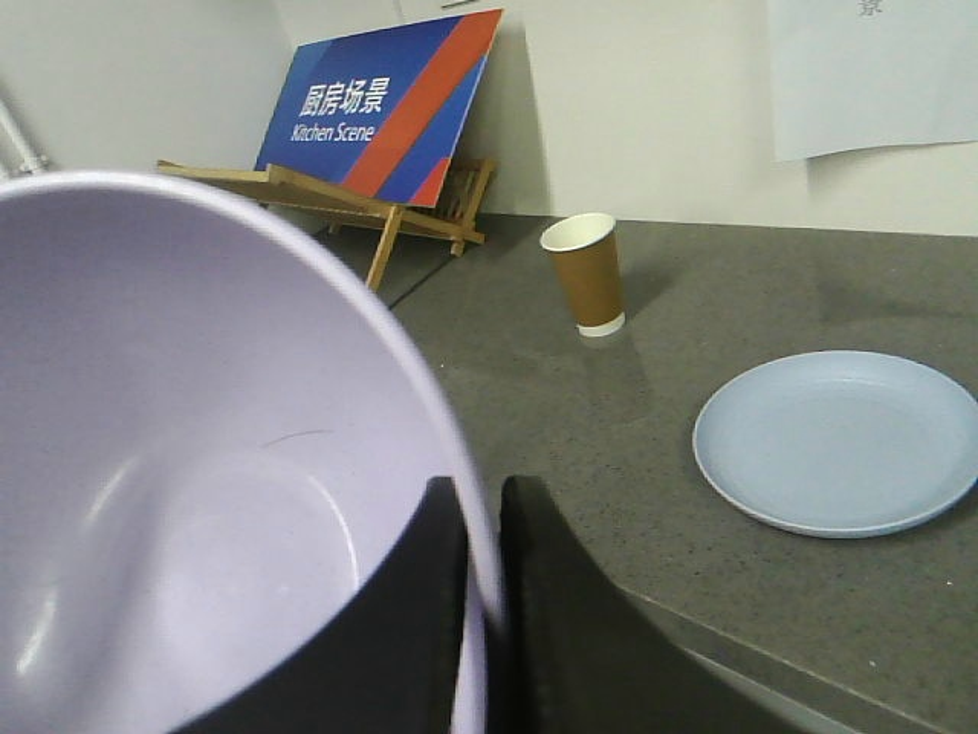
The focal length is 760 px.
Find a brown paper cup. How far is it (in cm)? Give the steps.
Pixel: (589, 276)
Endpoints: (576, 215), (588, 337)
Size in the image = √((588 - 576)² + (337 - 215)²) = 123 px
Actual size ≈ 15.1 cm
Depth = focal length × actual size / size in the image = 760 × 15.1 / 123 = 93.3 cm
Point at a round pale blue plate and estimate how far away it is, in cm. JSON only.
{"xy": [841, 444], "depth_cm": 66.1}
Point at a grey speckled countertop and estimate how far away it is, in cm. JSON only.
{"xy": [612, 444], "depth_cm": 76.2}
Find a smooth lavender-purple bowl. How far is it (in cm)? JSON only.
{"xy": [200, 461], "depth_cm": 16.3}
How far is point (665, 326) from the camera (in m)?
0.913
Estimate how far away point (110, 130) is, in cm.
105.8
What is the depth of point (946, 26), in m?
0.761
